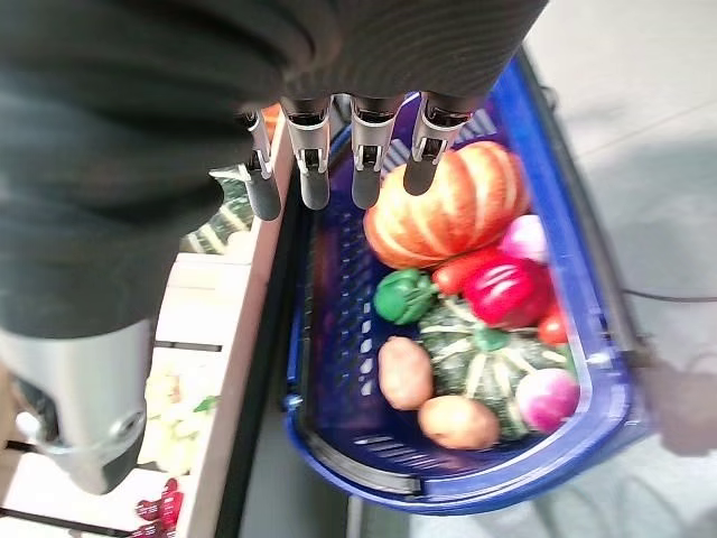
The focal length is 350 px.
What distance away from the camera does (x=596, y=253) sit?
0.236 m

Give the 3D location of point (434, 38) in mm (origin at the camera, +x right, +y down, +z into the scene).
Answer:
(17, -49, 68)

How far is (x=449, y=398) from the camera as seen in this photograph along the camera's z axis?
42.7 centimetres

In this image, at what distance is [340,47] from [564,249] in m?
0.244

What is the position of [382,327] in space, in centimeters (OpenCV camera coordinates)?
(5.6, 5.2, 51.3)

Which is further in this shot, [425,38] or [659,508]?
[659,508]

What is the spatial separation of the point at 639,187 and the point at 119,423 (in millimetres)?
717

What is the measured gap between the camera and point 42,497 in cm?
42.9

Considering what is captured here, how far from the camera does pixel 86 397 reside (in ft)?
0.207

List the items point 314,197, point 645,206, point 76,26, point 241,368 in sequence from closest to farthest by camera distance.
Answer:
1. point 76,26
2. point 314,197
3. point 241,368
4. point 645,206

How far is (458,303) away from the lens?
484mm

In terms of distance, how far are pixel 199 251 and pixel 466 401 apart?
0.350 m

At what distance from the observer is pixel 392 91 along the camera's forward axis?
3.28 inches

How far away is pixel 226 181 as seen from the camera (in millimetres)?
434

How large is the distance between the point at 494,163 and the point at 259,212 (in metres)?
0.351

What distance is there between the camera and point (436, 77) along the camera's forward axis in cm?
8.0

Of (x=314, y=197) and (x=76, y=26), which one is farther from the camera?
(x=314, y=197)

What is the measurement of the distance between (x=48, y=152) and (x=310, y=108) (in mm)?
93

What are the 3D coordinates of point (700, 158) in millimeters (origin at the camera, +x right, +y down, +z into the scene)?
(520, -197, 512)

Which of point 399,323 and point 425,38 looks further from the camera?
point 399,323

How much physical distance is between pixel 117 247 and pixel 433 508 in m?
0.281

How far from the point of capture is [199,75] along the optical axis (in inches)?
1.90

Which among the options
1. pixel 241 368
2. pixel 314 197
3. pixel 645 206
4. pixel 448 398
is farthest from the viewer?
pixel 645 206
